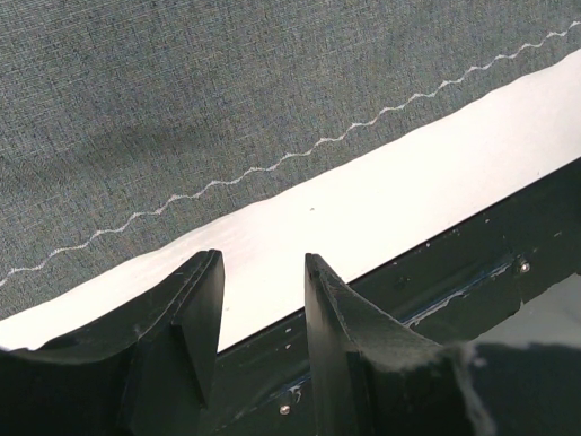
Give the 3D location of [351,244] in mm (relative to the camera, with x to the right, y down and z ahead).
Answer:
(41, 18, 305)

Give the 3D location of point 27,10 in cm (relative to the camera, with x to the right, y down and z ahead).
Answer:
(-10.9, -8.5, 17.5)

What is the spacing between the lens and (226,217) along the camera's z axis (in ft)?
0.836

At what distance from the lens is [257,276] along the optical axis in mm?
283

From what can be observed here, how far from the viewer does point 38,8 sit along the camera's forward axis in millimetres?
177

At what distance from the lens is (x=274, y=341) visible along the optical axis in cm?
31.4

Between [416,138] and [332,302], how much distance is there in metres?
0.217

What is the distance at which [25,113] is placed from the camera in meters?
0.189

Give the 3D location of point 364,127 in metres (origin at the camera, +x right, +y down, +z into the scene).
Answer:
(0.045, -0.055, 0.268)

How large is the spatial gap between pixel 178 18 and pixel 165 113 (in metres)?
0.044

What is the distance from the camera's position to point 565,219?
1.297 ft

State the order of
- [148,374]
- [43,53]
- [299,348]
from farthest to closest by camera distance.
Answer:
[299,348], [43,53], [148,374]

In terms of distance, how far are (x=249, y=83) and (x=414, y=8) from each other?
105mm

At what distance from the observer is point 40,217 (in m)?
0.211

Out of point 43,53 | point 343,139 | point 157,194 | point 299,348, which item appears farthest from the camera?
point 299,348

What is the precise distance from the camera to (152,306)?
9.3cm

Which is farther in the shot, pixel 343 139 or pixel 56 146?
pixel 343 139

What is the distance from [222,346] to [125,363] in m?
0.247

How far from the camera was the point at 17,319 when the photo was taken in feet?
0.749

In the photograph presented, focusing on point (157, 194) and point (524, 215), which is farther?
point (524, 215)

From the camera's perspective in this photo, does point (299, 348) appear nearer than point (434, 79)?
No

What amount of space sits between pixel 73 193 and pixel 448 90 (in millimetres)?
229

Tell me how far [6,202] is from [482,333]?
1.292 ft
